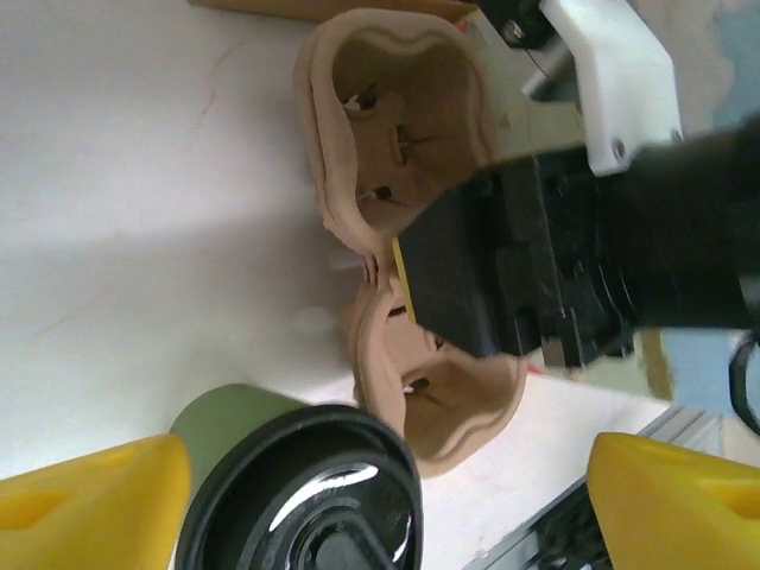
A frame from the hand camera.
> Is the black lid at pixel (x=311, y=493) beyond where the jaws end up after a 10 millimeters advance along their pointing direction? True or false?
true
> in my own camera frame should I move up or down so I'm pointing straight at the black lid at pixel (x=311, y=493)
down
> Say whether the black lid at pixel (x=311, y=493) is left of the gripper. True or false?
true
